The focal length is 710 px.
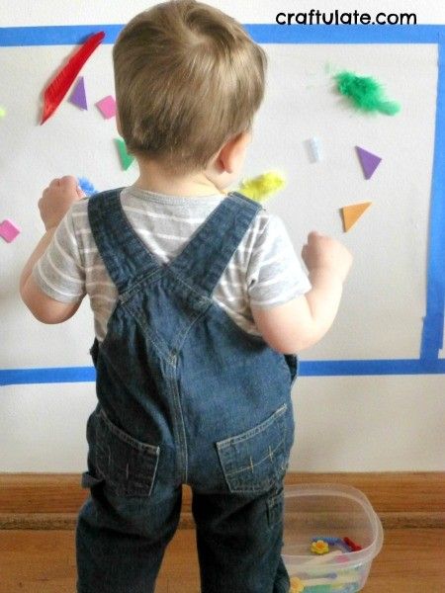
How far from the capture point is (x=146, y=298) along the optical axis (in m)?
0.76

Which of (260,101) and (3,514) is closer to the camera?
(260,101)

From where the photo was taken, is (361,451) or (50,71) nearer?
(50,71)

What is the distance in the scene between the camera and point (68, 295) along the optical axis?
0.81 meters

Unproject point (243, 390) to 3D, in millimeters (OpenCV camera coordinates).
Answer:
(25, 109, 826)

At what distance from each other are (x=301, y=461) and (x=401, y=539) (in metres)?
0.23

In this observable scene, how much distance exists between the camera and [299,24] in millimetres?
977

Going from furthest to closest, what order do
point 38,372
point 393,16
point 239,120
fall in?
1. point 38,372
2. point 393,16
3. point 239,120

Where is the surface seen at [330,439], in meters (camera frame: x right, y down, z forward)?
(0.19, 0.25, 1.25)

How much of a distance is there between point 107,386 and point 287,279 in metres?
0.26

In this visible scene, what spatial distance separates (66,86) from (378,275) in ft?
1.78

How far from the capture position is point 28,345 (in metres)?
1.15

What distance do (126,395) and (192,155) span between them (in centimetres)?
29

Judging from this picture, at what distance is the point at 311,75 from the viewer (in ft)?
3.27

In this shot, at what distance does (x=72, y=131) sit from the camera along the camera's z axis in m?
1.02

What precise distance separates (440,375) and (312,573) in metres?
0.38

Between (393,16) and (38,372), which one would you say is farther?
(38,372)

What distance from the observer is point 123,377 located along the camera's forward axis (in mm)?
803

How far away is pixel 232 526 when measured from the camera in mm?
929

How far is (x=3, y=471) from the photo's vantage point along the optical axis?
1.28 m

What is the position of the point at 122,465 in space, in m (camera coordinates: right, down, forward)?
(-0.12, 0.20, 0.85)

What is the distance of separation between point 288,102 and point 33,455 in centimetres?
74

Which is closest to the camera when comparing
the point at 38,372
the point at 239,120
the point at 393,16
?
the point at 239,120
